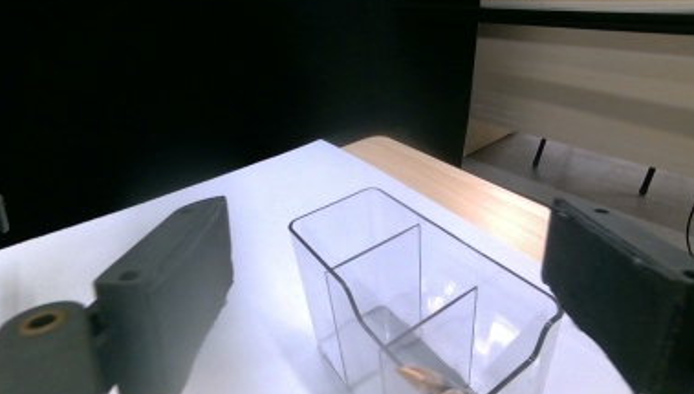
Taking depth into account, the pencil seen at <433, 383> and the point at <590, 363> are 146 millimeters apart.
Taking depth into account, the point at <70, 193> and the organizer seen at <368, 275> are 1087 millimeters apart.
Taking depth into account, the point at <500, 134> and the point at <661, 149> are 868 millimeters apart.
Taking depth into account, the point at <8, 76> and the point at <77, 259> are 755 millimeters apart.
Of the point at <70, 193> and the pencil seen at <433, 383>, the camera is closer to the pencil seen at <433, 383>.
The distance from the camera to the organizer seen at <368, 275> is 210 millimeters.
